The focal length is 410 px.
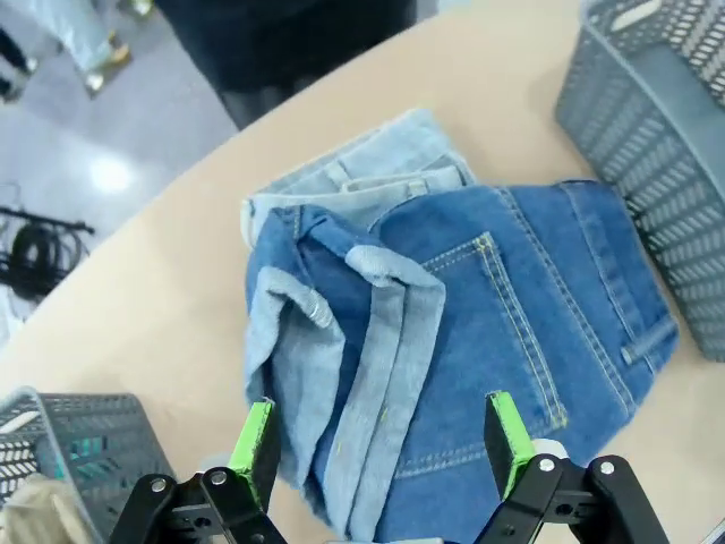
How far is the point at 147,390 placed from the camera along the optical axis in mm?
332

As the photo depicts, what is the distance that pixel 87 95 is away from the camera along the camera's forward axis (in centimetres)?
152.9

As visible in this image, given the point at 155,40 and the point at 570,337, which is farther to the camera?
the point at 155,40

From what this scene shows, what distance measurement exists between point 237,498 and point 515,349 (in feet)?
0.64

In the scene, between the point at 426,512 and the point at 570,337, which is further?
the point at 570,337

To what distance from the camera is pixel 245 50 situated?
40.6cm

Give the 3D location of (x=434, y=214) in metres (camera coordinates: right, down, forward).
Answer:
(0.049, -0.039, 0.271)

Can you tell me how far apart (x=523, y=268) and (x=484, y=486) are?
139 mm

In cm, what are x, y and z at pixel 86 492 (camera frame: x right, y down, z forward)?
(-18.7, 14.9, 20.5)

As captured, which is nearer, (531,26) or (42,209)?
(531,26)

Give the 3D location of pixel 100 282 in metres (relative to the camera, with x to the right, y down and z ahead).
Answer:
(-0.264, 0.010, 0.356)

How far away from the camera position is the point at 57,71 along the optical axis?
1621 millimetres

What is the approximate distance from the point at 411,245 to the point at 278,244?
0.292 feet

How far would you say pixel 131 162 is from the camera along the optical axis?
55.51 inches

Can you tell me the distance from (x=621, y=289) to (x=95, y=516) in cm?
39.1

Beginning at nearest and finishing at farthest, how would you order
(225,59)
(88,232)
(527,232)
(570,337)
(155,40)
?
(570,337) → (527,232) → (225,59) → (88,232) → (155,40)

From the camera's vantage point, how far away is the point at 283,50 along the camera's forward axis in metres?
0.42

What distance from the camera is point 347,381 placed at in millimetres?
238

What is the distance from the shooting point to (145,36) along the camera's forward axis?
1.52 m

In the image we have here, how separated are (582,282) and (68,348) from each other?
1.564 feet

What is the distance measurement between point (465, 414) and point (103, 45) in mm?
2009

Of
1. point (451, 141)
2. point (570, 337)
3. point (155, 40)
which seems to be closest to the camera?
point (570, 337)

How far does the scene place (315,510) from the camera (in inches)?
9.72
